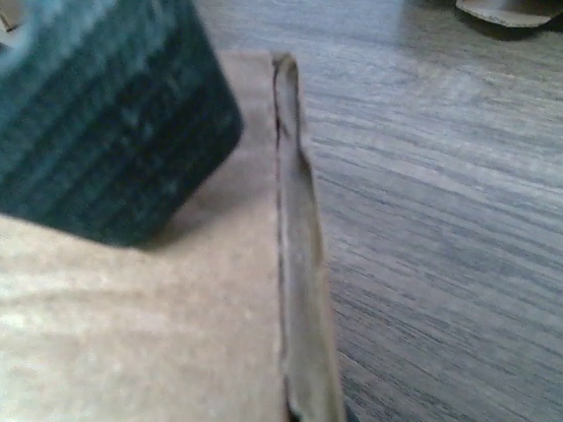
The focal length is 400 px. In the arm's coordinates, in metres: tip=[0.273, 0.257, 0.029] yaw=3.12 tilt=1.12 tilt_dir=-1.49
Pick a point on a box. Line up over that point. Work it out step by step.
Box: at (509, 17)
Where the gripper would land: (292, 409)
Gap right in the image ≈ 0.105 m
Gap up in the image ≈ 0.155 m
Image right, in the arm's axes = (cos(yaw), sin(yaw)) = (cos(3.12), sin(3.12)) = (-1.000, 0.022)
Image up, in the arm's axes = (-sin(yaw), cos(yaw)) = (-0.022, -1.000)
Move = gap right × image right + gap up × image up = 0.105 × (-1.000, 0.022) + 0.155 × (-0.022, -1.000) = (-0.108, -0.153) m
Goal = tip + move = (0.273, 0.257) + (-0.108, -0.153) = (0.165, 0.104) m
Length of the move = √((-0.108)² + (-0.153)²) = 0.187 m
Lined up before the move (within 0.02 m)? 0.187 ≥ 0.02, so no
